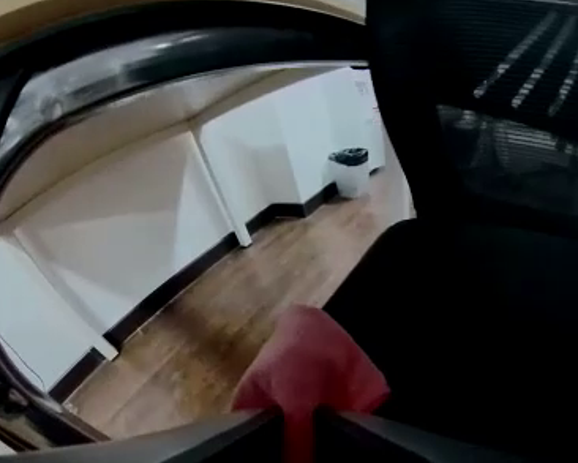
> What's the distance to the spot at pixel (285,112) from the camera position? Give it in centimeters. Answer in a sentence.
The range from the camera to the spot at pixel (285,112) is 129.8cm.
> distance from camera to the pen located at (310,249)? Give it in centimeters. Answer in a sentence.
I'd need a view that shows the pen, and this one doesn't.
